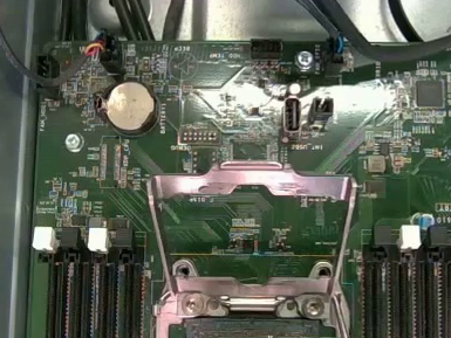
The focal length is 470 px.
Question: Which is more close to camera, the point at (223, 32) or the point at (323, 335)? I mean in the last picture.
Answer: the point at (323, 335)

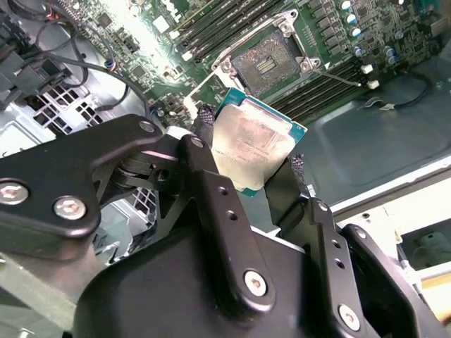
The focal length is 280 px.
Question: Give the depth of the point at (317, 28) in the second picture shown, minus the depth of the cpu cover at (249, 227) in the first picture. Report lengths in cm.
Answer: 9.5 cm

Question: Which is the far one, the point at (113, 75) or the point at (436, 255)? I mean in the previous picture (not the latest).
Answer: the point at (113, 75)

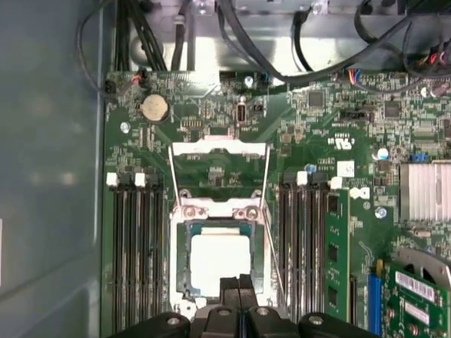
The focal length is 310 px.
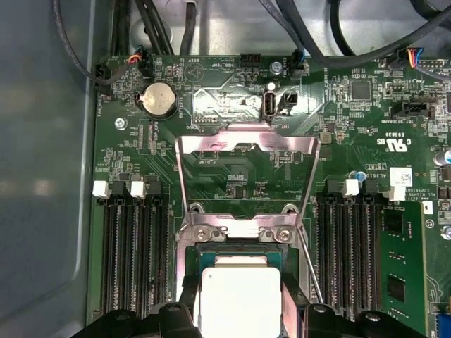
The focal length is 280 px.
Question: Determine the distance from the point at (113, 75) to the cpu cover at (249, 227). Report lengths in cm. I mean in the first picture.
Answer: ~8.5 cm

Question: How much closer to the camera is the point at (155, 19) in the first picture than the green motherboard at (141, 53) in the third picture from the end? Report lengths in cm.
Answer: 8.0 cm

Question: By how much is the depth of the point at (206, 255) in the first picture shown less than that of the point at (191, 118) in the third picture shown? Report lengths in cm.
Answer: 4.9 cm

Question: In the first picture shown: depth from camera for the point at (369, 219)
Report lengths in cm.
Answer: ~18.3 cm

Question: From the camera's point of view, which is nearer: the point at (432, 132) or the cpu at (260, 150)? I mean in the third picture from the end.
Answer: the cpu at (260, 150)

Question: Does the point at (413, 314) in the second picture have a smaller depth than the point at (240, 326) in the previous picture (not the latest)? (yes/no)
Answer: yes

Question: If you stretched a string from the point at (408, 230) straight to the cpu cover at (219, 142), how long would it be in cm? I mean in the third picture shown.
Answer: ~15.7 cm

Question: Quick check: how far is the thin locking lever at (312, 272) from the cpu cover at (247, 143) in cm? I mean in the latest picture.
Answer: ~8.3 cm

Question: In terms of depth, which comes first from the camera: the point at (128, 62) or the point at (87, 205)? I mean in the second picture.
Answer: the point at (87, 205)

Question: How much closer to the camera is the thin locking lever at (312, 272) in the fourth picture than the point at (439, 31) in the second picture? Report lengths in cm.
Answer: 9.9 cm

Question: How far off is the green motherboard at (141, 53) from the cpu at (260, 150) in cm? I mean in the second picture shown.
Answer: ~22.1 cm

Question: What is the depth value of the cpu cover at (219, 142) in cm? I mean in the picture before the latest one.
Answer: ~23.1 cm

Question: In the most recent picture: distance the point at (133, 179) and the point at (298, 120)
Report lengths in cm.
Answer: ~10.5 cm

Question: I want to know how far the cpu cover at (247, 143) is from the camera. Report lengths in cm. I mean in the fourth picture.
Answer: ~16.7 cm

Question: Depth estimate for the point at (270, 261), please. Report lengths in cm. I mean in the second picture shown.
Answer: ~7.9 cm

